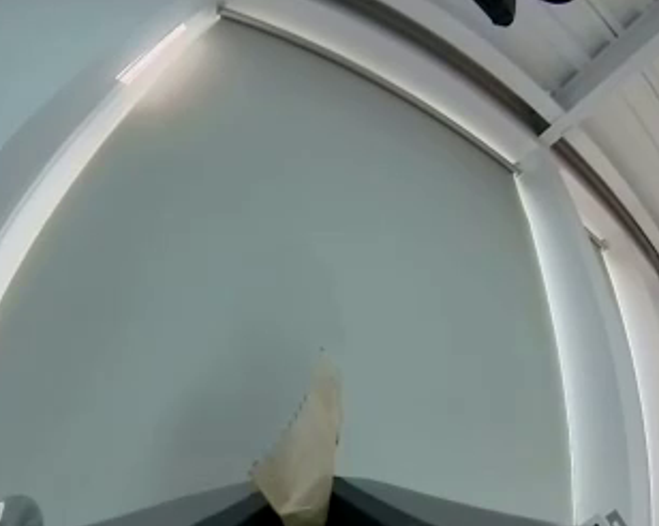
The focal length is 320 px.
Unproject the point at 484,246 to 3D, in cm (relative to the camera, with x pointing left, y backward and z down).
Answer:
(-55.2, -111.2, -6.9)

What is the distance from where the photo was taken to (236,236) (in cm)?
64.1

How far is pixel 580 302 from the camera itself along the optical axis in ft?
3.67

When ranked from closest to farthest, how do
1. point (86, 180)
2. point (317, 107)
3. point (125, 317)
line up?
point (125, 317) < point (86, 180) < point (317, 107)

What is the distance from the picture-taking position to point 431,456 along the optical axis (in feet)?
1.91

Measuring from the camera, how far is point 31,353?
0.36 meters

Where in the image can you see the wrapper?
[311, 490]

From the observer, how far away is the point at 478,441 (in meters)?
0.67

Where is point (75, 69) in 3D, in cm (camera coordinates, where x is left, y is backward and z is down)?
(45.0, -47.0, -37.7)

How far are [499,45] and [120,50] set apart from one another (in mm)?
1743

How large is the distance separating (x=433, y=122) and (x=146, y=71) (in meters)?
1.20

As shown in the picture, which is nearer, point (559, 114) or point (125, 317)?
point (125, 317)

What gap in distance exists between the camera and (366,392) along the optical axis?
592 millimetres

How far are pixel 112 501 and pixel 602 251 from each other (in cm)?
293.4

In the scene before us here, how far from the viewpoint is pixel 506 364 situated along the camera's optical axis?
0.85 meters

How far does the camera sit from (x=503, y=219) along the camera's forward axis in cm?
132.6

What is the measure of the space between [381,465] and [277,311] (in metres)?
0.35

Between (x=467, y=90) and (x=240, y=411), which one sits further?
(x=467, y=90)
